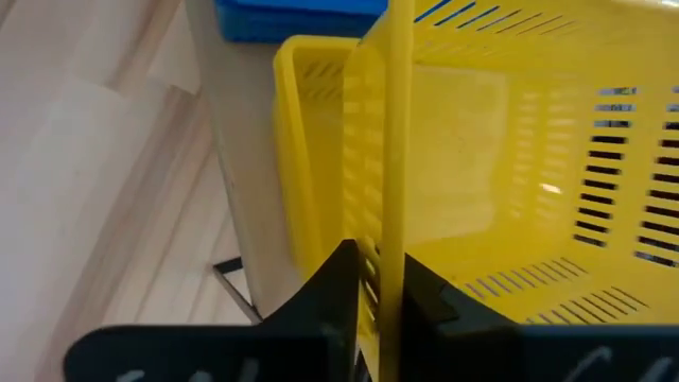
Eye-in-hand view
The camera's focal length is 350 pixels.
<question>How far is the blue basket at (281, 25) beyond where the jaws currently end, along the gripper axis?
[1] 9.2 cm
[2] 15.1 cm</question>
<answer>[1]</answer>
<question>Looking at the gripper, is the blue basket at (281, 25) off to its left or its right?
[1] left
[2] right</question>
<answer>[1]</answer>
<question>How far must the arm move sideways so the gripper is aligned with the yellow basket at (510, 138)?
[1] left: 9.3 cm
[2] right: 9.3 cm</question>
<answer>[2]</answer>
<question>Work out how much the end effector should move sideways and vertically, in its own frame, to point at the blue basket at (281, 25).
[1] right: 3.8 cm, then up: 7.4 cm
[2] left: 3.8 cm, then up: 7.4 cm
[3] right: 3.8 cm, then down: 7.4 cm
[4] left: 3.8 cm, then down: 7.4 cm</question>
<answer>[2]</answer>
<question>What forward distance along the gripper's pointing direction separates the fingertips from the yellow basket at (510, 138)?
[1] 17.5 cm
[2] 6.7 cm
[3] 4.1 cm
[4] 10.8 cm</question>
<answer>[4]</answer>
